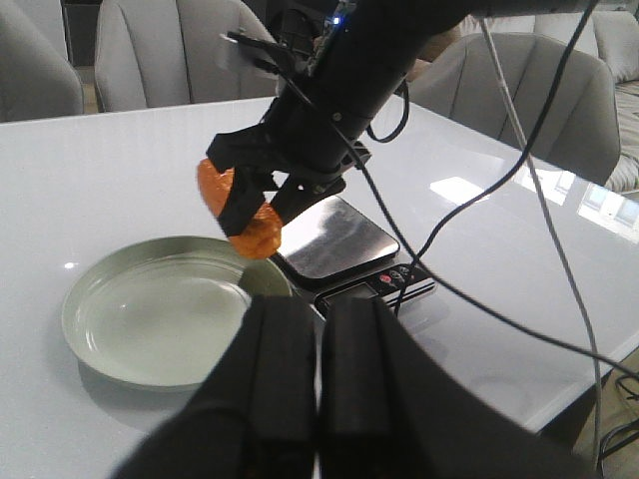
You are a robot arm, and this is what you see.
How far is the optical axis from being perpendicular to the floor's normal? about 33°
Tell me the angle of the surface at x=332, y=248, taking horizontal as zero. about 2°
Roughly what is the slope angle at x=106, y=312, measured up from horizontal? about 12°
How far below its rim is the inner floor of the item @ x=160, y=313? about 2 cm
